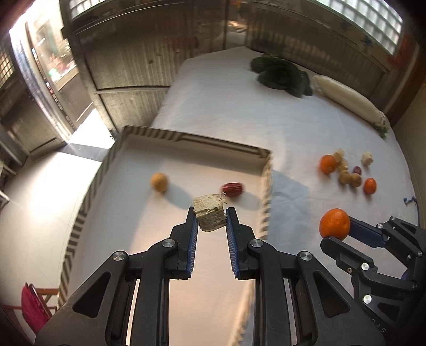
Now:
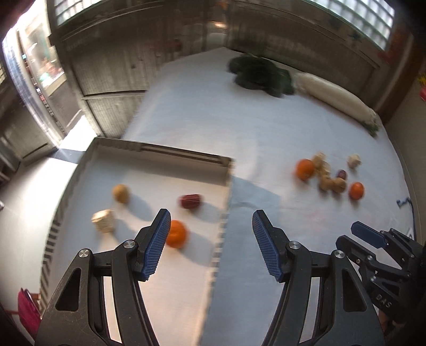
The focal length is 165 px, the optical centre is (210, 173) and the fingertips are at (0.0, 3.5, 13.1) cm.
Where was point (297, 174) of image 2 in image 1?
[320, 168]
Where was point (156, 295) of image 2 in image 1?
[197, 284]
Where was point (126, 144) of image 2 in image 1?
[164, 133]
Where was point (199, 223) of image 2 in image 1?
[239, 211]
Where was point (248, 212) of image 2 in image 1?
[282, 201]
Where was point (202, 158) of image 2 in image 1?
[241, 149]
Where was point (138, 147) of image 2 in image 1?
[177, 136]
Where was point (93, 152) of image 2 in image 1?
[123, 141]
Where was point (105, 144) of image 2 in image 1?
[138, 133]
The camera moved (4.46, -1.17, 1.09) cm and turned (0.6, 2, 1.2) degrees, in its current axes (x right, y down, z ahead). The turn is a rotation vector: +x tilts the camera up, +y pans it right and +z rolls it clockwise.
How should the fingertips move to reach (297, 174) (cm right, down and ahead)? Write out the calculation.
In image 1: (320, 168)
Lens distortion: too large to triangulate
Estimated depth ≈ 23.0 cm
Right of the camera ≈ 13.4 cm
Down from the camera ≈ 0.1 cm
From the fingertips = (right, down, depth) - fingertips = (13.4, 0.1, 23.0) - (0.0, 3.5, 13.1) = (13.4, -3.4, 9.9) cm
Between the fingers? no
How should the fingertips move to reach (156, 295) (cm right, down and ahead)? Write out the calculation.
In image 1: (197, 284)
Lens distortion: too large to triangulate
Estimated depth ≈ 14.4 cm
Right of the camera ≈ -6.3 cm
Down from the camera ≈ 14.1 cm
From the fingertips = (right, down, depth) - fingertips = (-6.3, 14.1, 14.4) - (0.0, 3.5, 13.1) = (-6.3, 10.6, 1.3) cm
Between the fingers? no
